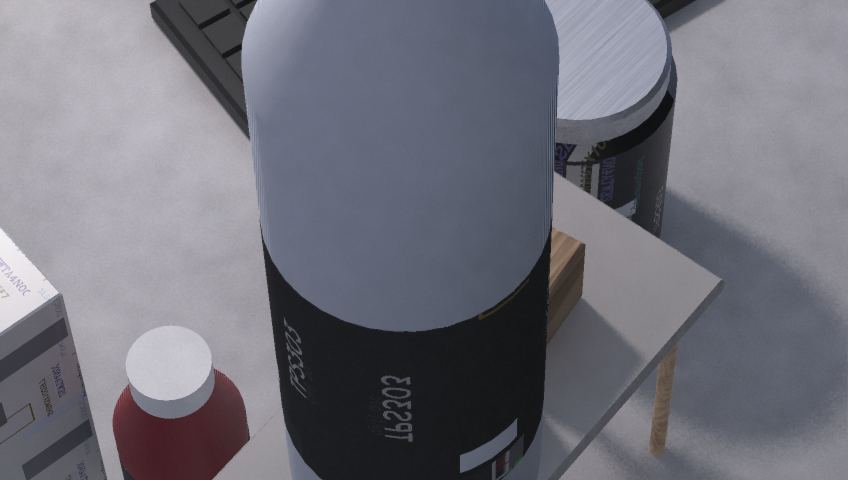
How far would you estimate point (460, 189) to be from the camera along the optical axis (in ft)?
2.408

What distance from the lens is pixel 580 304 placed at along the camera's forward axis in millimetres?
976

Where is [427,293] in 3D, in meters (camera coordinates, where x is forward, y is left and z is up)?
(0.774, -0.001, -0.015)

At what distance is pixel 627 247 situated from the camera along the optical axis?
0.989m

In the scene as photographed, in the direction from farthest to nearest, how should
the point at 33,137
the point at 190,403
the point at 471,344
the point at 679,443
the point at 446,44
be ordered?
the point at 33,137, the point at 679,443, the point at 190,403, the point at 471,344, the point at 446,44

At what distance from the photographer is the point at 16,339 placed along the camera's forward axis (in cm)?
93.9

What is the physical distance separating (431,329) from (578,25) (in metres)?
0.268

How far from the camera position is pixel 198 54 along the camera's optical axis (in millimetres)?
1163

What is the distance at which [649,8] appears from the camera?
3.394ft

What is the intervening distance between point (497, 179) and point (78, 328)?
40.4 centimetres

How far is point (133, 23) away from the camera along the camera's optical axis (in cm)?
119.0

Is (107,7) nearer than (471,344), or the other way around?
(471,344)

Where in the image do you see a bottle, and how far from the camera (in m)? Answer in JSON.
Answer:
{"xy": [176, 410], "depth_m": 0.942}

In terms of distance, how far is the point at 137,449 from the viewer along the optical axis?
963mm

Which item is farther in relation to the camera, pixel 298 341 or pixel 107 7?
pixel 107 7

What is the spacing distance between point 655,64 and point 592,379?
133 millimetres

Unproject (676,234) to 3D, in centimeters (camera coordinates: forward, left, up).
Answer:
(112.7, -10.5, 0.2)

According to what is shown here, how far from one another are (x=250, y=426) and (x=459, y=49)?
39.8 centimetres
